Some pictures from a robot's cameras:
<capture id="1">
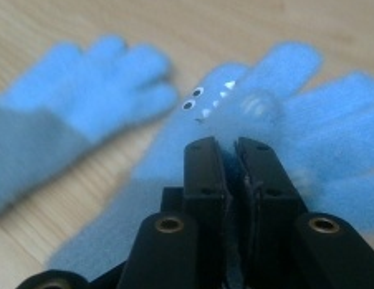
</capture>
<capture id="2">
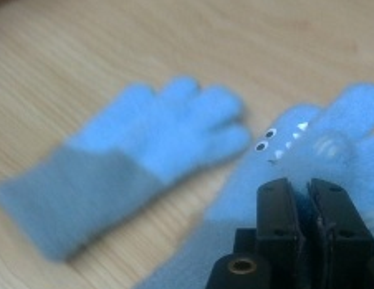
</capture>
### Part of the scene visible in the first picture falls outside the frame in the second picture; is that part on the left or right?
right

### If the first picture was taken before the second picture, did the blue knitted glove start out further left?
yes

